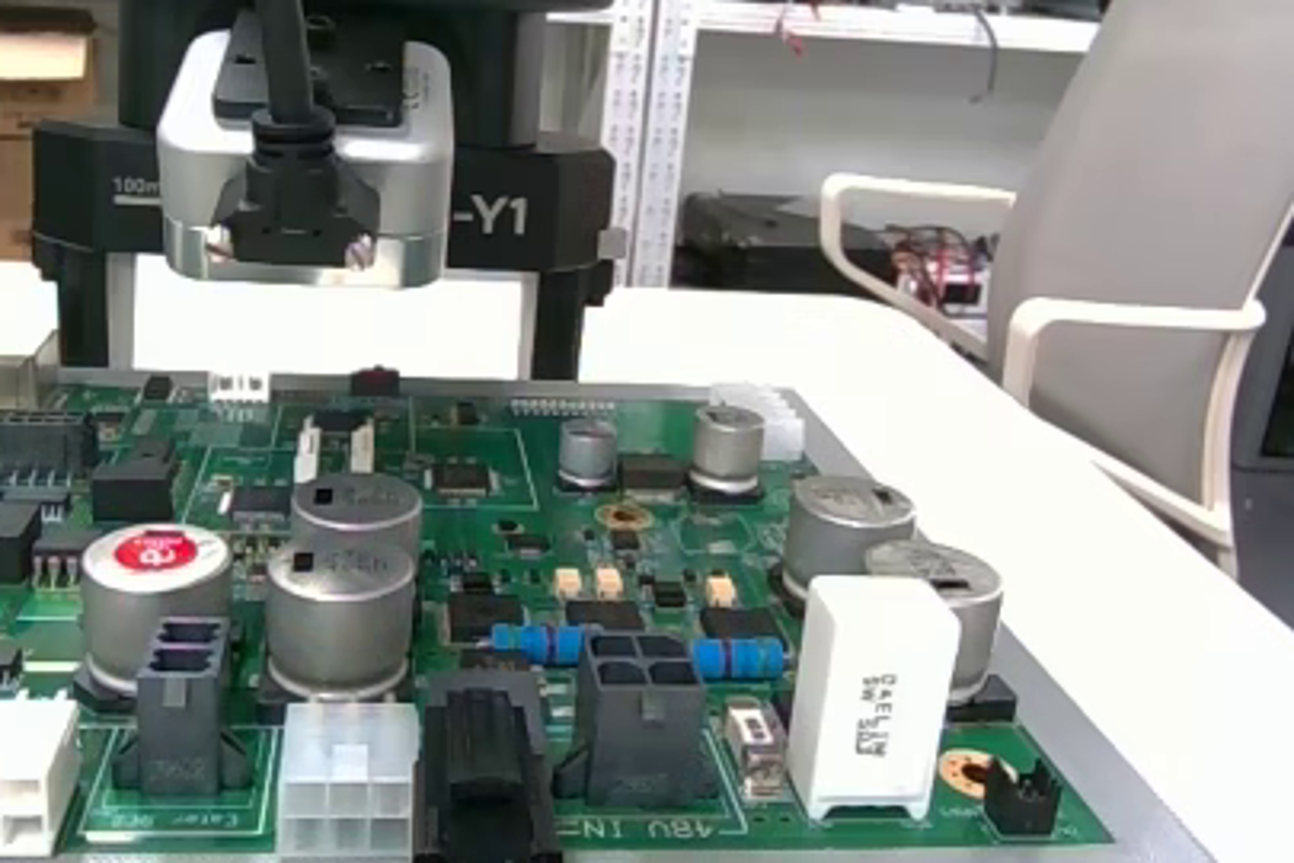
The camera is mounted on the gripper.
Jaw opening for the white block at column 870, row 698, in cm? 1.7 cm
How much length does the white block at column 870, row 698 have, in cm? 2.7 cm
